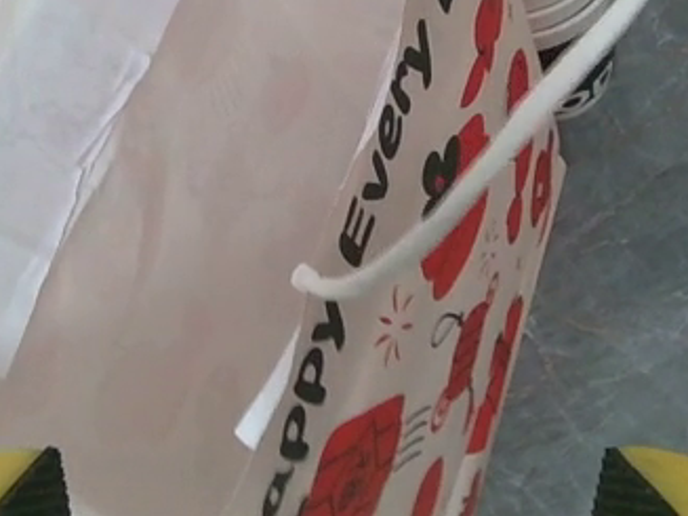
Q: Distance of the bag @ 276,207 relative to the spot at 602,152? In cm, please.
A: 17.7
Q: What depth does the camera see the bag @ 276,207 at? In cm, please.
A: 38.5
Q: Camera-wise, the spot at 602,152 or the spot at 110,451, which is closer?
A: spot at 110,451
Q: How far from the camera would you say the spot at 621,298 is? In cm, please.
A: 40.7
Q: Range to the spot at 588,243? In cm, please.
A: 42.0
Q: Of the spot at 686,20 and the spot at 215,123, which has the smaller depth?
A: spot at 215,123
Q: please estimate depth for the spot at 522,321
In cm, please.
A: 41.0
